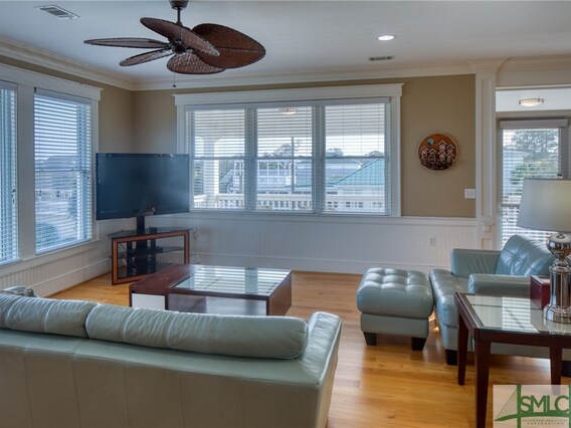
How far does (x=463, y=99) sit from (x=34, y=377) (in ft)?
16.4

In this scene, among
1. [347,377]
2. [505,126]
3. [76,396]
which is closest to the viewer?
[76,396]

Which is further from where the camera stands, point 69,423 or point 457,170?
point 457,170

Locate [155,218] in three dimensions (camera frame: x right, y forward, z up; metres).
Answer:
(-1.88, 6.04, -0.07)

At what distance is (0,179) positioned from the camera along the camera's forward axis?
156 inches

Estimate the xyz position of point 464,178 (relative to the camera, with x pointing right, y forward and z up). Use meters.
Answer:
(2.14, 5.11, 0.43)

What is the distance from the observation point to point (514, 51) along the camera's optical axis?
451 cm

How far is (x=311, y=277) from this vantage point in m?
5.31

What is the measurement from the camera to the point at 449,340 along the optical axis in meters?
2.85

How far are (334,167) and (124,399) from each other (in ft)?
14.1

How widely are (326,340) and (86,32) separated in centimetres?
353

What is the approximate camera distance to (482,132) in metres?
4.98

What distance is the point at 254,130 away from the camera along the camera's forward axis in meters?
5.66

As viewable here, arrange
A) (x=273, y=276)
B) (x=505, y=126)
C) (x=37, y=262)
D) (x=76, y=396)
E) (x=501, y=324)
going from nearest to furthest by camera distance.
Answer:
(x=76, y=396) → (x=501, y=324) → (x=273, y=276) → (x=37, y=262) → (x=505, y=126)

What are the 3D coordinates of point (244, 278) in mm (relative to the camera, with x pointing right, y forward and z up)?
(-354, 3652, -562)

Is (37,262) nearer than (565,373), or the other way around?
(565,373)

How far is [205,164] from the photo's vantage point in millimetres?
5890

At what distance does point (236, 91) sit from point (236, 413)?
478cm

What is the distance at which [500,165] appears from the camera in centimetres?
524

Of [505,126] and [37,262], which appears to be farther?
[505,126]

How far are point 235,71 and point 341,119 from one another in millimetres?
1454

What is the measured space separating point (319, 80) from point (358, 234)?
79.7 inches

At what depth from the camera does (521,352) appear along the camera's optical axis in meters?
2.70
